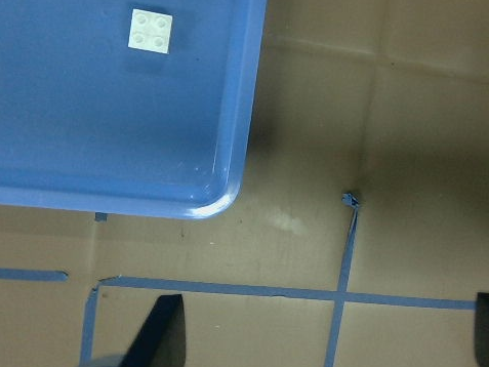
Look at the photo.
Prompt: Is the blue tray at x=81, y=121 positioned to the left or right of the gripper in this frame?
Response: left

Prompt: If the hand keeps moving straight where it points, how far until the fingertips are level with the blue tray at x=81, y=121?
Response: 25.6 centimetres

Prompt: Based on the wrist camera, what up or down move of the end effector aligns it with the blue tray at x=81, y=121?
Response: up by 3.7 centimetres

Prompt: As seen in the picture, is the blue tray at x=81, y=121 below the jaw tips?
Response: no

